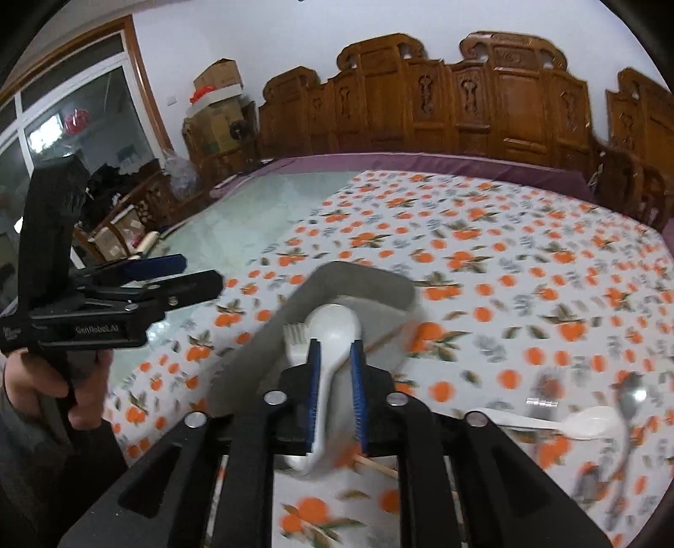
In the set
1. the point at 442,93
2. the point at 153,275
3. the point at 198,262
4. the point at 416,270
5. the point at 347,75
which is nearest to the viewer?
the point at 153,275

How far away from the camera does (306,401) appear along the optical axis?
3.38 inches

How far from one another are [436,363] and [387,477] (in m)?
0.12

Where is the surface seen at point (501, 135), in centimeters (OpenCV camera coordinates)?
(73.0, -65.4, 82.4)

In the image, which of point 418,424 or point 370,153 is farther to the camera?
point 370,153

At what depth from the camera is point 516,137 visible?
0.79m

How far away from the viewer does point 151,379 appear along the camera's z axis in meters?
0.29

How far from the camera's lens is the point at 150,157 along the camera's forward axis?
64.81 inches

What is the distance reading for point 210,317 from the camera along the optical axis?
36.3 centimetres

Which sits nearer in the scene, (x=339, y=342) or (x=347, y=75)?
(x=339, y=342)

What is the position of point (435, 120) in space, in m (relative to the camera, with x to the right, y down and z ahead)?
(0.478, -0.781, 0.988)

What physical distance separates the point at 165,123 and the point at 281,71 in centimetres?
106.9

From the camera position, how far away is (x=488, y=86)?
29.16 inches

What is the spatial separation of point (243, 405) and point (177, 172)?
1927 mm

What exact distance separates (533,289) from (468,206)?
0.23m

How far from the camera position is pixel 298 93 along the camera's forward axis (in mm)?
1356

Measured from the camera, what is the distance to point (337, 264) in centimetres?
29.4

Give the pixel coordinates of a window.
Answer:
(63, 122)
